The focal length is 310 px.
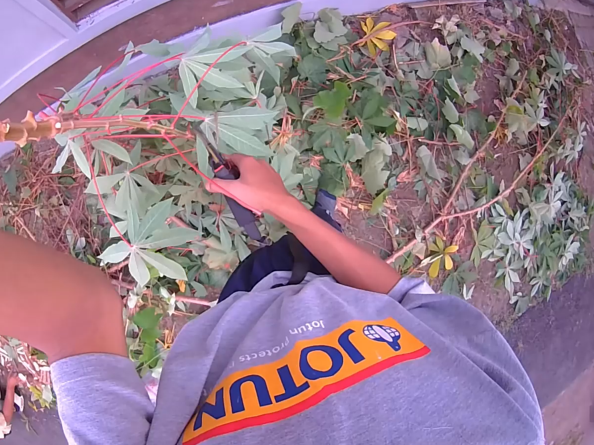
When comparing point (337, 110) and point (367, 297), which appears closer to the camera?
point (367, 297)

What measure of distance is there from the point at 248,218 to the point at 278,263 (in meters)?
0.134

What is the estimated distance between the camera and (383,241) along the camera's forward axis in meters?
1.470

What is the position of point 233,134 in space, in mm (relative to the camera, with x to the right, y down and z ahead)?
(-111, -159, 522)

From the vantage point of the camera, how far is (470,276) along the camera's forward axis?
4.925 ft

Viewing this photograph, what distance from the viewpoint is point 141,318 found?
4.151 feet

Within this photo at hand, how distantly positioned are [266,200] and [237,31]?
1072 mm

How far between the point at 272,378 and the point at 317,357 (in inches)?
1.67

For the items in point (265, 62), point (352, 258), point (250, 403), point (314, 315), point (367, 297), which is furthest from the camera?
point (265, 62)

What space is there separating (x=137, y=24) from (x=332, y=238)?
111.6 cm

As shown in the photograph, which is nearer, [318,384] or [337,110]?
[318,384]

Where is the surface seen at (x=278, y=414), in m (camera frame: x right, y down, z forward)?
(-0.006, 0.145, 0.197)

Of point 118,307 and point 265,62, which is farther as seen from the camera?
point 265,62

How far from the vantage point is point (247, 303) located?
36.5 centimetres

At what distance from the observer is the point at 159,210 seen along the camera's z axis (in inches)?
23.55

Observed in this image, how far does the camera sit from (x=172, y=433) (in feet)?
0.614

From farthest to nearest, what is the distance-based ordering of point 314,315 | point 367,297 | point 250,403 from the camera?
point 367,297
point 314,315
point 250,403

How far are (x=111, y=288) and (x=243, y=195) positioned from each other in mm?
228

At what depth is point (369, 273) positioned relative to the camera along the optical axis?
39.1cm

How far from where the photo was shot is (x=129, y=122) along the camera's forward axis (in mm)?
341

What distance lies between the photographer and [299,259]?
441mm

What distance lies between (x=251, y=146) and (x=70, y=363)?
0.447 meters

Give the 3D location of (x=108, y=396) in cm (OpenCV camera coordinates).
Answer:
(-12.5, 12.9, 16.0)
